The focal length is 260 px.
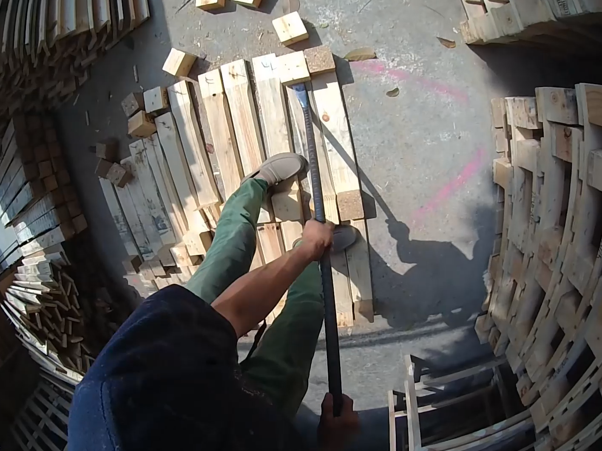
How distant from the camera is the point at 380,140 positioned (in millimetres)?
941

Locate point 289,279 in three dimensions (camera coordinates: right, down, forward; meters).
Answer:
(-0.021, 0.101, 0.485)

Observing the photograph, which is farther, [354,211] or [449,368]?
[449,368]

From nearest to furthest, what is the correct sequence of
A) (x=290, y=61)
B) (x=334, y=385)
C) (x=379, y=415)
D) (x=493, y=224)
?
(x=334, y=385) → (x=290, y=61) → (x=493, y=224) → (x=379, y=415)

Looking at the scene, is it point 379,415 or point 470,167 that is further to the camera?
point 379,415

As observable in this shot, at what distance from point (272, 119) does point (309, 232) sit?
0.579 m

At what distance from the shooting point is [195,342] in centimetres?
19.9

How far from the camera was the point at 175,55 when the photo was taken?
792 mm

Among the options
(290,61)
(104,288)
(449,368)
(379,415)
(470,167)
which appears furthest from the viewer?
(379,415)

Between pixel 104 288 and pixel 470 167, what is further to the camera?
pixel 104 288

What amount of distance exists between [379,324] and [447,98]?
1.174 meters

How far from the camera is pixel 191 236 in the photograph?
113.5 centimetres

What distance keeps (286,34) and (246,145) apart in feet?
1.537

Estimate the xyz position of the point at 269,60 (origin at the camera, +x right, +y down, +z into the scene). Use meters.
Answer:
(-0.113, -0.621, 0.841)

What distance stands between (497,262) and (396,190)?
1.988ft

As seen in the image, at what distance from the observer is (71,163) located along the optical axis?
1.181 meters

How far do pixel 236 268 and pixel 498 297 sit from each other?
46.85 inches

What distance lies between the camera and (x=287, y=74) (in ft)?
2.588

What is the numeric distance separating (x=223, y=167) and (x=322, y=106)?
1.569 ft

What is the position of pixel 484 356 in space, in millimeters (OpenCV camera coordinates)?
(1365, 980, 1391)

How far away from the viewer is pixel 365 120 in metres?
0.922

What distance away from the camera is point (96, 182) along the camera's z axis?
3.872 feet

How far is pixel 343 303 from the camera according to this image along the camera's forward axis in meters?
1.229
